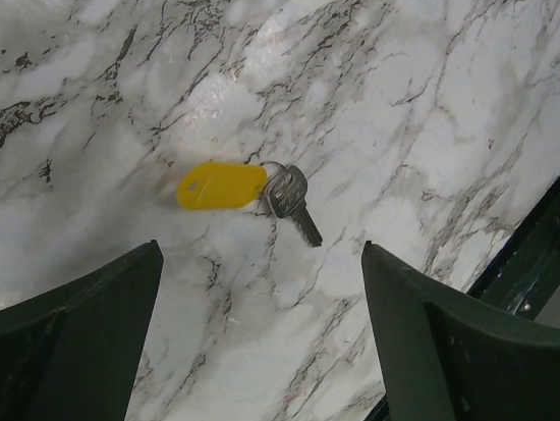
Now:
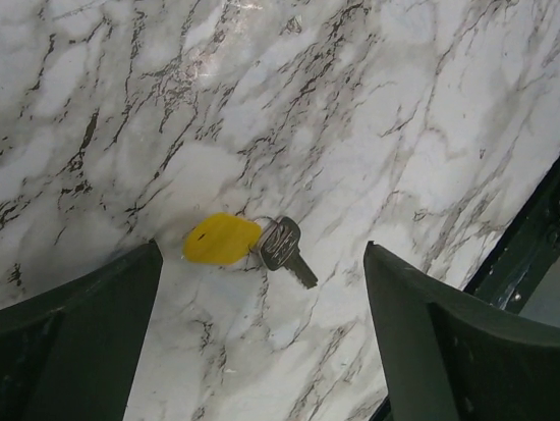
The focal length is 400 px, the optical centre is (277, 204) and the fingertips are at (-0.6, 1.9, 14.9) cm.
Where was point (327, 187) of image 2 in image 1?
[338, 146]
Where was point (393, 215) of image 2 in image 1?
[401, 189]
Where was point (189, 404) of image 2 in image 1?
[192, 347]
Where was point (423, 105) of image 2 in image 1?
[433, 82]
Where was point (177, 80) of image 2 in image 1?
[208, 12]
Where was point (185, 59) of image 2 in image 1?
out of view
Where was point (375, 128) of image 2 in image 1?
[386, 96]
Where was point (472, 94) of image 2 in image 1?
[481, 81]
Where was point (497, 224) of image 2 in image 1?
[506, 223]
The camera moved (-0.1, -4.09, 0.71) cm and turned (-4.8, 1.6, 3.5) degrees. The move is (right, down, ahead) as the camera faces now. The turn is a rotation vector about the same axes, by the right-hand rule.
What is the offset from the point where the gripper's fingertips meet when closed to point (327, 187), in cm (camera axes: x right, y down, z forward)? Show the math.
Same point in image 1: (338, 146)
Lens distortion: small
Without the rotation = (338, 146) rotated by (4.8, -1.6, -3.5) degrees = (323, 108)
Shift in y = 108 - 187 = -79 px
Pixels from centre = 108 - 204 = -96 px
Depth = (focal length · move down - pixels from centre · move ahead) / shift = (400 · (-4.09) - (-96) · 0.71) / (-79) = (-1636 - (-68.16)) / (-79) = -1567.84 / (-79) = 19.8 cm
Right of the camera = (x - centre x) · depth / focal length = (327 - 277) · 19.8 / 400 = 2.5 cm
Down from the camera = (y - centre y) · depth / focal length = (187 - 204) · 19.8 / 400 = -0.8 cm
From the fingertips = (right, down, depth) - fingertips = (2.5, -0.8, 19.8) - (-0.6, 1.9, 14.9) = (3.1, -2.7, 4.9) cm
Is that point where the fingertips would close? no
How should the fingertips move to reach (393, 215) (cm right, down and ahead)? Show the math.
Same point in image 1: (401, 189)
Lens distortion: small
Without the rotation = (401, 189) rotated by (4.8, -1.6, -3.5) degrees = (388, 148)
Shift in y = 148 - 215 = -67 px
Pixels from centre = 148 - 204 = -56 px
Depth = (focal length · move down - pixels from centre · move ahead) / shift = (400 · (-4.09) - (-56) · 0.71) / (-67) = (-1636 - (-39.76)) / (-67) = -1596.24 / (-67) = 23.8 cm
Right of the camera = (x - centre x) · depth / focal length = (393 - 277) · 23.8 / 400 = 6.9 cm
Down from the camera = (y - centre y) · depth / focal length = (215 - 204) · 23.8 / 400 = 0.7 cm
From the fingertips = (right, down, depth) - fingertips = (6.9, 0.7, 23.8) - (-0.6, 1.9, 14.9) = (7.5, -1.2, 8.9) cm
Is that point where the fingertips would close? no
